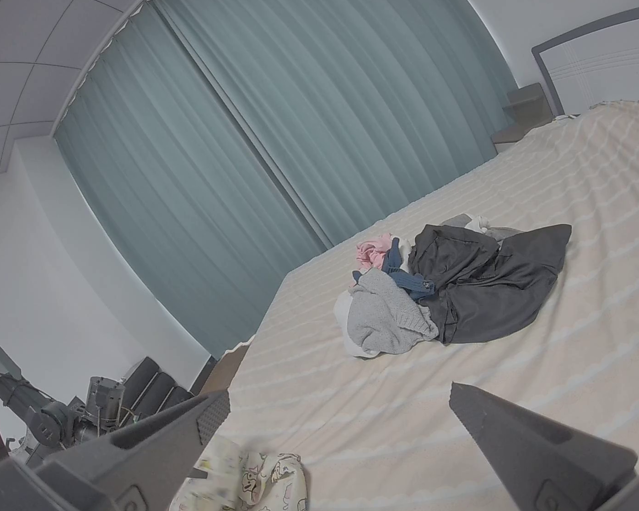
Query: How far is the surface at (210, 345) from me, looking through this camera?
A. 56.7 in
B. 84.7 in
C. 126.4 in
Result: B
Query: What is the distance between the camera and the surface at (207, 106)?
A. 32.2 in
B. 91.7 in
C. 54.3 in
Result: C
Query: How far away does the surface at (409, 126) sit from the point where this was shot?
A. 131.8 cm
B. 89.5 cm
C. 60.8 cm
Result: A
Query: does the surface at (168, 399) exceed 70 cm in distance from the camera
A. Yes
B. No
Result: A
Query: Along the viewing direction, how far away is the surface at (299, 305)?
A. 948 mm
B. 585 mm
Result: A
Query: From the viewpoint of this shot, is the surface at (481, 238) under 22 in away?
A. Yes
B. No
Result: A
